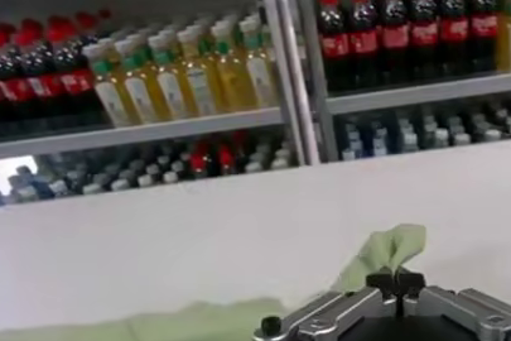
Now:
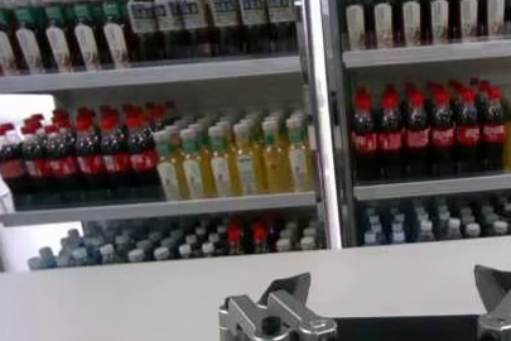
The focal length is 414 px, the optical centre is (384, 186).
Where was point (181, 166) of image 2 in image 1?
[123, 85]
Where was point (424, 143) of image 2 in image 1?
[404, 42]
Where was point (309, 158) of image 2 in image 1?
[271, 68]
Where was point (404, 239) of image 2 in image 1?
[386, 153]
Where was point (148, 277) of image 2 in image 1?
[58, 216]
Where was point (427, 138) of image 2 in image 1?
[406, 36]
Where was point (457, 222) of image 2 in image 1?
[444, 133]
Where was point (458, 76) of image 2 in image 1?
out of view
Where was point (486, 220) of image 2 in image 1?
[476, 129]
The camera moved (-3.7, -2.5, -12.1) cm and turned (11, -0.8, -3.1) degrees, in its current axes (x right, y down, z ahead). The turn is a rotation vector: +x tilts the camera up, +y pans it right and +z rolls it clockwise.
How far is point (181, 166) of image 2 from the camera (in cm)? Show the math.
Match in image 1: (123, 85)
Lens distortion: small
Corrected for the turn = (123, 85) rotated by (-11, 0.8, 3.1) degrees = (142, 154)
Shift in x = 142 - 181 = -39 px
Pixels from centre = 142 - 384 = -242 px
Depth = (focal length × move right - pixels from centre × move ahead) / shift = (414 × (-3.7) - (-242) × (-12.1)) / (-39) = (-1531.8 - 2928.2) / (-39) = -4460 / (-39) = 114.4 cm
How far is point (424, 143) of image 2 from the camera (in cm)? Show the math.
Match in image 1: (404, 42)
Lens distortion: small
Corrected for the turn = (404, 42) rotated by (-11, 0.8, 3.1) degrees = (414, 128)
Shift in y = 128 - 143 = -15 px
Pixels from centre = 128 - 186 = -58 px
Depth = (focal length × move down - pixels from centre × move ahead) / shift = (414 × (-2.5) - (-58) × (-12.1)) / (-15) = (-1035 - 701.8) / (-15) = -1736.8 / (-15) = 115.8 cm
